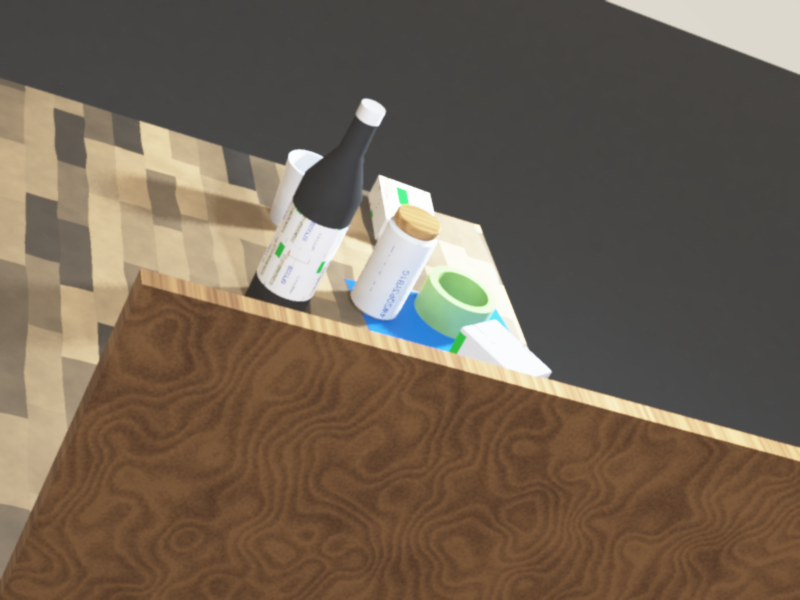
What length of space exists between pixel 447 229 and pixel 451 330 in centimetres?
29.8

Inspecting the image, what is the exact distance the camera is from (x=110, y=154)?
2230mm

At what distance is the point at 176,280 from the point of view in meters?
1.224

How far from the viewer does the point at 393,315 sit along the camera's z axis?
2.190 metres

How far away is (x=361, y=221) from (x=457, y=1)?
3.971 m

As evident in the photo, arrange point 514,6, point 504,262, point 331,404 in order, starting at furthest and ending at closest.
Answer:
point 514,6 > point 504,262 > point 331,404

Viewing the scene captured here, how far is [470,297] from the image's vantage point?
2297 millimetres

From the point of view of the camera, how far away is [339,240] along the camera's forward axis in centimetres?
203.2

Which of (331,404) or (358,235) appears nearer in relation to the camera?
(331,404)

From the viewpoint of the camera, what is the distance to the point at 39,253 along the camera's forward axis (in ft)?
6.463

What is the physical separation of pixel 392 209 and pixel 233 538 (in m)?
1.071

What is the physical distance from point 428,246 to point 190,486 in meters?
0.863

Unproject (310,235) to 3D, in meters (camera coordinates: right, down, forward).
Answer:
(-0.106, -0.077, 2.007)

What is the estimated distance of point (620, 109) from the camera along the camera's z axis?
19.908 ft

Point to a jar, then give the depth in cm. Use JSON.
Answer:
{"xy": [396, 262], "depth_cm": 213.7}

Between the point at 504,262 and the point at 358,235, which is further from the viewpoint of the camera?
the point at 504,262

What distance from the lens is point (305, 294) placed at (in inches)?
81.08

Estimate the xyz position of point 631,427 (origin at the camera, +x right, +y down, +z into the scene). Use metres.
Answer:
(0.188, 0.103, 1.369)
